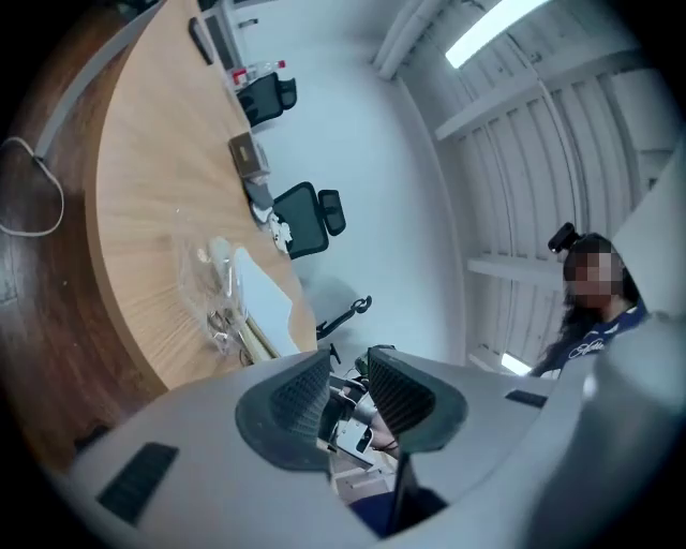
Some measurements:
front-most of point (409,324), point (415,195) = point (415,195)
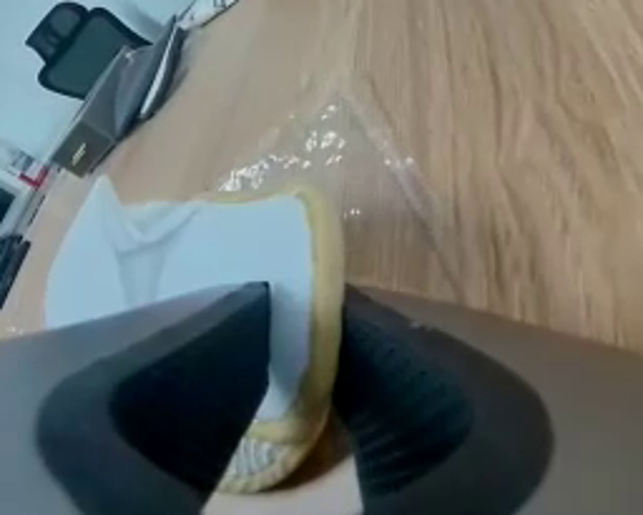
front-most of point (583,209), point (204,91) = point (583,209)
